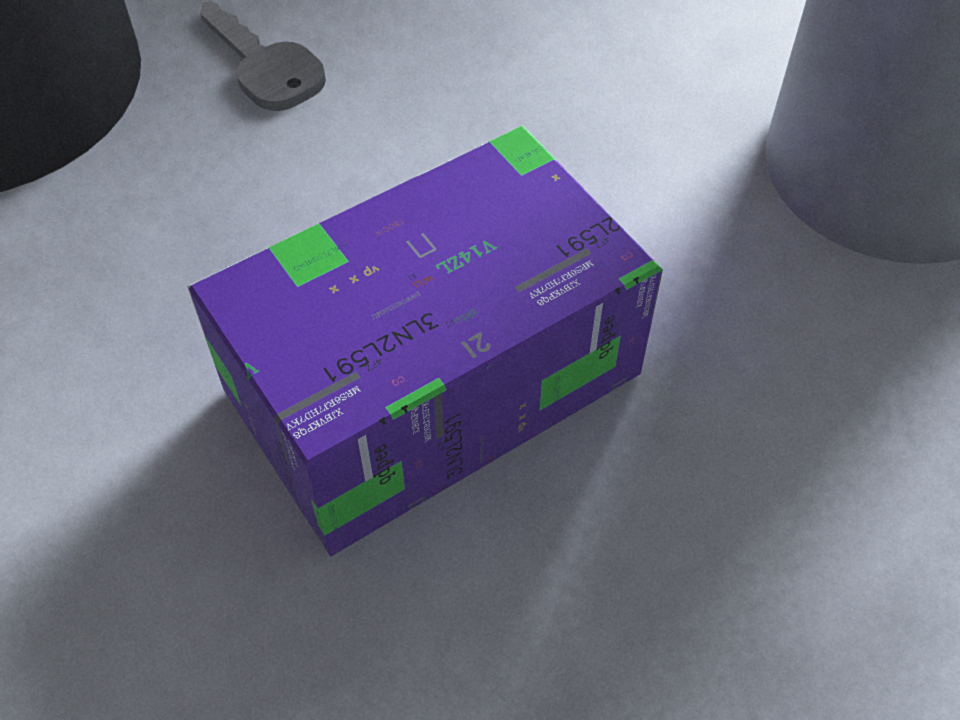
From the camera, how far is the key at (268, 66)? Maybe 30.8 cm.
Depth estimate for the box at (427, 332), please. Estimated at 21.3 cm.
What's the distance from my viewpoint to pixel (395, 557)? It's roughly 23.0 cm from the lens.
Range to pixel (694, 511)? Looks like 23.5 cm.
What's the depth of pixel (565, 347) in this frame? Its depth is about 22.3 cm.
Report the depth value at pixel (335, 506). Somewhere near 21.4 cm.
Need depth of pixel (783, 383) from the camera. About 25.4 cm from the camera.
